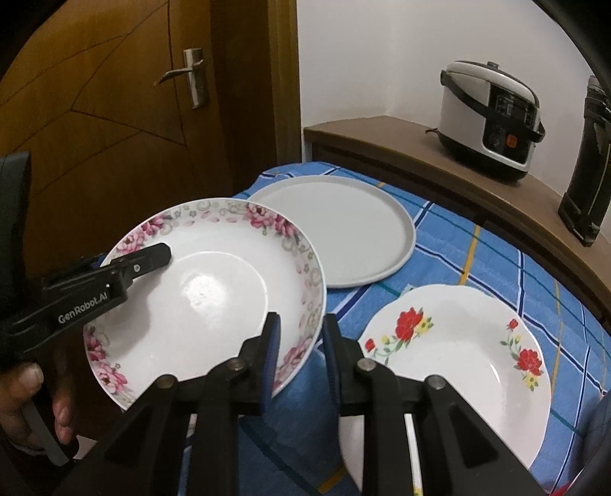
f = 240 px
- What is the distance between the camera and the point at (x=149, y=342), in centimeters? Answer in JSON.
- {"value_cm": 12.9}
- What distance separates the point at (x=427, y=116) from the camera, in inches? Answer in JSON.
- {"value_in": 21.0}
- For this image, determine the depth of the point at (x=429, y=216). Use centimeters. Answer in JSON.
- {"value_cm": 26.4}
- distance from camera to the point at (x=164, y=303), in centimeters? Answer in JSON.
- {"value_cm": 15.0}
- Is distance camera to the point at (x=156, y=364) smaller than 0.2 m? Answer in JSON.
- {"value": true}
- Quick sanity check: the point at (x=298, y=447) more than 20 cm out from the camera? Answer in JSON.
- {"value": false}
